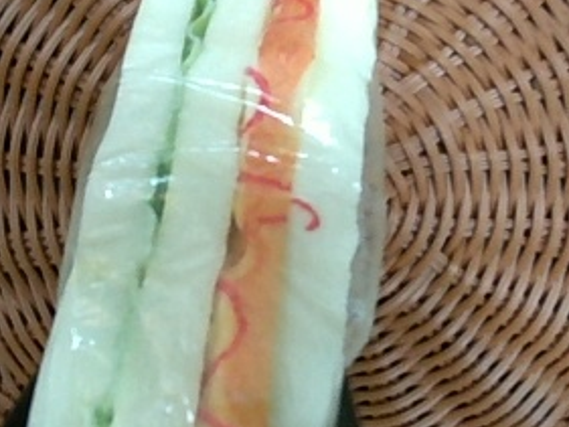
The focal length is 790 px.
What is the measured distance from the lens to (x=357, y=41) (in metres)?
0.16

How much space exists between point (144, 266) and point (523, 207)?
12.5 cm

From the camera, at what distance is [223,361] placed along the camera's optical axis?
0.13m

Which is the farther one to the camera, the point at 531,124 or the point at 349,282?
the point at 531,124

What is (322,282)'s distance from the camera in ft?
0.44

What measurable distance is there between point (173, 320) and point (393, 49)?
4.47 inches

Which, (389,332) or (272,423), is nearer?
(272,423)

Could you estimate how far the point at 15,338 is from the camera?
0.765 feet

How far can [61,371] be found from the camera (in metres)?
0.12

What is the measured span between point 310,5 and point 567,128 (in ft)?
0.30

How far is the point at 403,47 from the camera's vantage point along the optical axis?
0.21m

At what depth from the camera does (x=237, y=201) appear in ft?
0.45

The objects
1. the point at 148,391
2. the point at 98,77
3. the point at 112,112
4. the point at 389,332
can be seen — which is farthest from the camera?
the point at 389,332

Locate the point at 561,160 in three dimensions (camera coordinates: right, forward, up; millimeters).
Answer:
(75, 216, 15)

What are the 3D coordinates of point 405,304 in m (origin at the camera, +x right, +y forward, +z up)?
(0.034, 0.227, -0.026)

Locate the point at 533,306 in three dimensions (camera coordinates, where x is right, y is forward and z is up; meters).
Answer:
(0.069, 0.225, -0.026)

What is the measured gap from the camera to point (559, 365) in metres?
0.23

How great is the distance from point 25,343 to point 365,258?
0.13 metres

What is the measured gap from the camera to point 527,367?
231 millimetres

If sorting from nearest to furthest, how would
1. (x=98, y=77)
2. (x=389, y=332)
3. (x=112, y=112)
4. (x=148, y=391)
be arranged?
(x=148, y=391), (x=112, y=112), (x=98, y=77), (x=389, y=332)

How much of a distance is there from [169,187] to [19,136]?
9.7 cm

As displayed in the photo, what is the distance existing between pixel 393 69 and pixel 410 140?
0.02 metres

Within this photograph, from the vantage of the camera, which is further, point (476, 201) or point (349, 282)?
point (476, 201)
